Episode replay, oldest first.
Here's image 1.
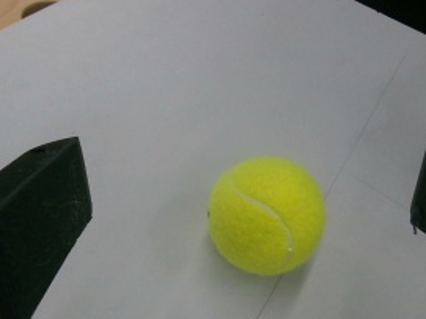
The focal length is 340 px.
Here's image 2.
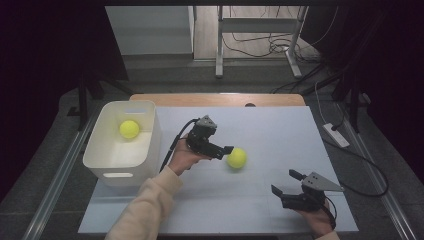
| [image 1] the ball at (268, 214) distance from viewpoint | 16.6 cm |
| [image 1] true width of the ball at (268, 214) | 6.3 cm |
